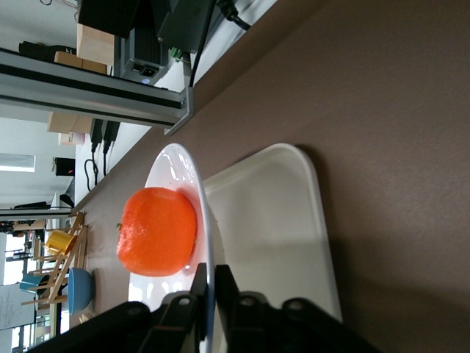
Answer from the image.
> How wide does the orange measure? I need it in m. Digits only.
0.053
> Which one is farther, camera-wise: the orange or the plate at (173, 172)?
plate
